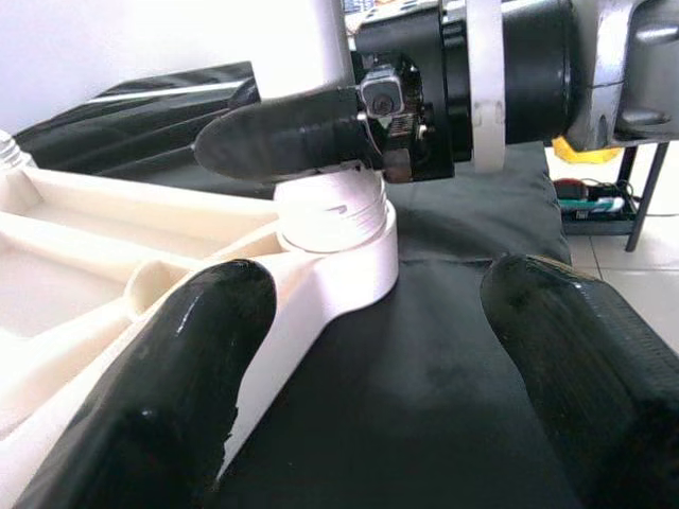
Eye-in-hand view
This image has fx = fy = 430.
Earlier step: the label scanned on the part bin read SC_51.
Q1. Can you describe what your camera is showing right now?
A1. A black robotic gripper holds a white tube upright at the rounded corner of a white plastic frame, which rests on a black-covered surface.

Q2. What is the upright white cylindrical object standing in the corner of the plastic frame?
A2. A white tube or pole

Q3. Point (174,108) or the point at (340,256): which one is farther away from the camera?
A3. point (174,108)

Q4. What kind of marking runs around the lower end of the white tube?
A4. Raised ridges, like screw threads

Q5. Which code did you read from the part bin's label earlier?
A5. SC_51

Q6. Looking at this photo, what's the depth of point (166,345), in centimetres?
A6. 7

